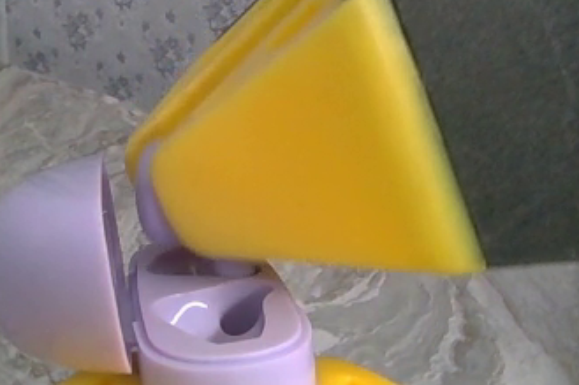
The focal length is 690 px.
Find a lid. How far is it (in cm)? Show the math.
Location: (46, 243)
Edge pixels: (35, 175), (64, 364)
Size in pixels = √((64 - 35)² + (364 - 175)²) = 191 px
Physical size ≈ 2.2 cm
Distance from the camera = focal length · physical size / size in pixels = 690 · 2.2 / 191 = 7.9 cm
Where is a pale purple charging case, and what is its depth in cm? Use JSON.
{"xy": [136, 317], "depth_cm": 8.1}
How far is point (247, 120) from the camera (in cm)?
8.2
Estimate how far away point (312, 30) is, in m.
0.076
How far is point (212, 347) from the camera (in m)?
0.074
